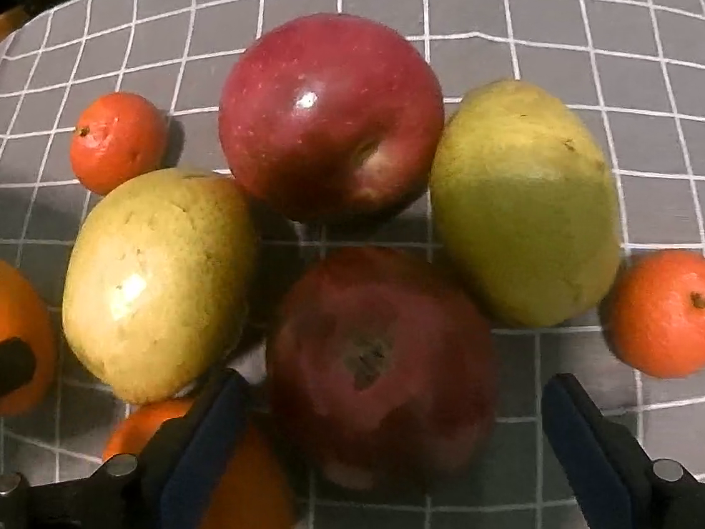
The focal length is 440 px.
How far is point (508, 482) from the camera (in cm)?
13.9
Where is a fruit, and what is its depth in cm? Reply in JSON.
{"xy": [332, 118], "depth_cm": 11.4}
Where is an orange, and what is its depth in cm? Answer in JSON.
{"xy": [249, 518], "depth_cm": 10.3}
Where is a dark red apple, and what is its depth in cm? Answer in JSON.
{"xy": [380, 354], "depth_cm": 10.2}
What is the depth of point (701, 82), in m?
0.172
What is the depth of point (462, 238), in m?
0.124
